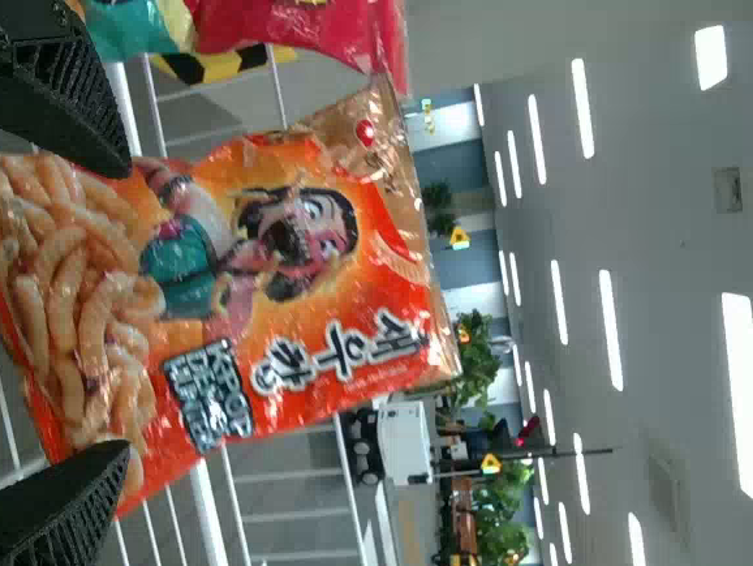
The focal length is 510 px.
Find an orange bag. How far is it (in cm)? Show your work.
Pixel: (241, 294)
Edge pixels: (4, 337), (427, 237)
Size in pixels = sqrt((427 - 4)^2 + (337 - 237)^2) = 435 px
True size ≈ 19.0 cm
Depth = focal length * true size / size in pixels = 510 * 19.0 / 435 = 22.3 cm
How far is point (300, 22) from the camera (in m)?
0.228
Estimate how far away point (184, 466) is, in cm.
22.9
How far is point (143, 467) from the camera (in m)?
0.218
